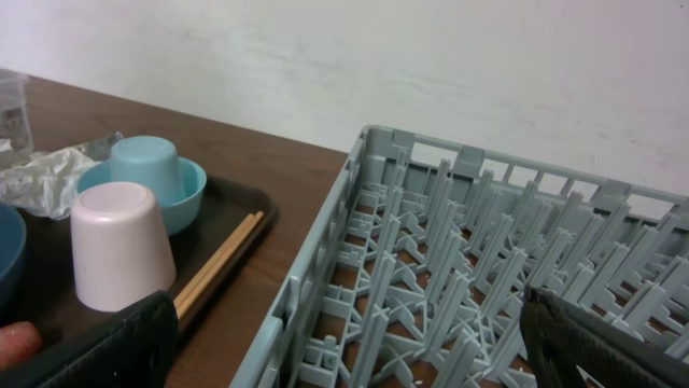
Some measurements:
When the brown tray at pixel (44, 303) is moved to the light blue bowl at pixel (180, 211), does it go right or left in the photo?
Right.
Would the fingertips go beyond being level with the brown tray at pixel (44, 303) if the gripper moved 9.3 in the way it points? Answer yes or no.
Yes.
